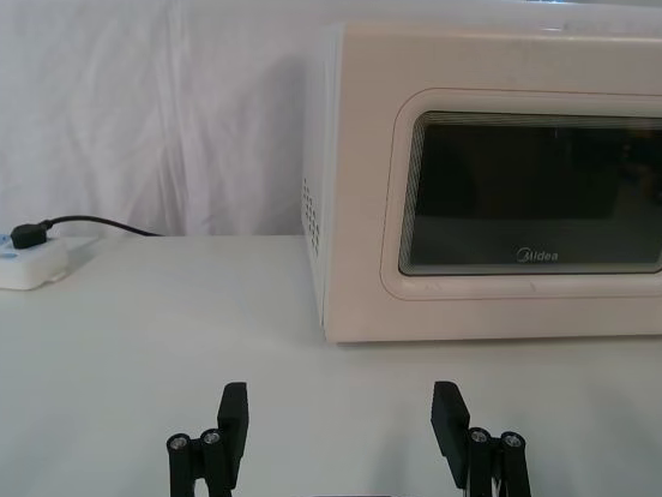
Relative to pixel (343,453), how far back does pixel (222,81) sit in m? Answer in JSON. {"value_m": 0.311}
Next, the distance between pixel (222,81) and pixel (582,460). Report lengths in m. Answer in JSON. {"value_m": 0.551}
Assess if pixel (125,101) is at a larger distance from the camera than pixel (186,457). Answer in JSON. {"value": true}
